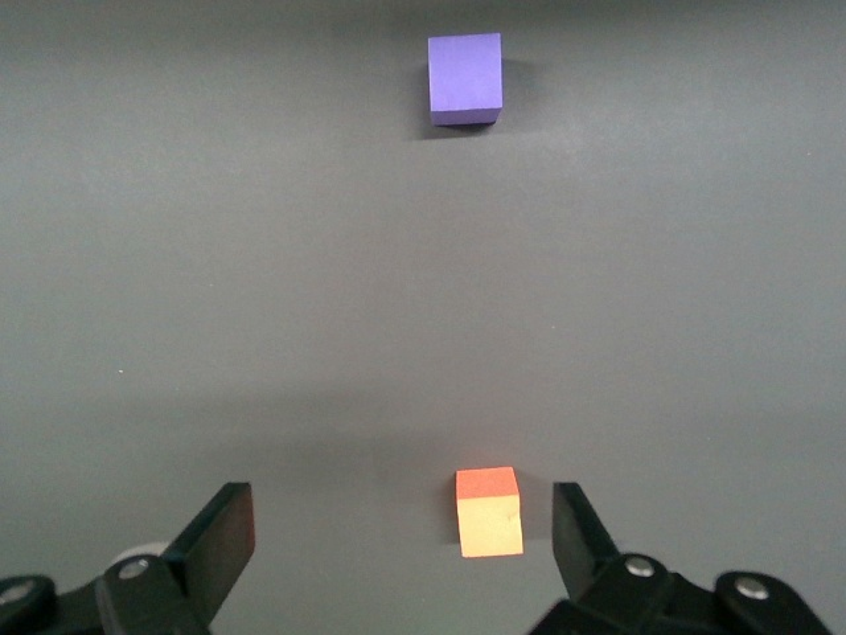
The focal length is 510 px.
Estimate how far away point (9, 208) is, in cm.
52.7
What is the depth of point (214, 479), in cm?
56.7
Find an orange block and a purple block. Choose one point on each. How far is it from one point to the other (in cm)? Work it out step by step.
Orange block: at (485, 492), depth ≈ 50.6 cm
Purple block: at (465, 62), depth ≈ 42.7 cm
Offset in the image plane ≈ 38.7 cm
Depth offset = 50.6 − 42.7 = 7.9 cm
Total distance = √(offset in the image plane² + depth offset²) = √(38.7² + 7.9²) = 39.5 cm
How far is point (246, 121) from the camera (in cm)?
50.1
